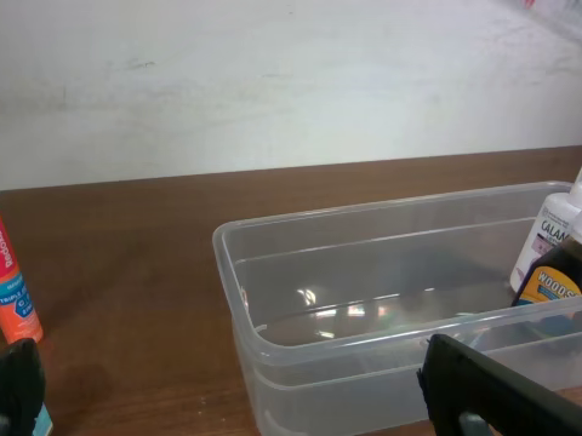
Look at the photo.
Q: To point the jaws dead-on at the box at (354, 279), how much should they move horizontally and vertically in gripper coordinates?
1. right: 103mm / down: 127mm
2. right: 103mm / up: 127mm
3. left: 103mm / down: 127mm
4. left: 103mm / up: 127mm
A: 1
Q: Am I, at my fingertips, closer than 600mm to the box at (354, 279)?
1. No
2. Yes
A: 2
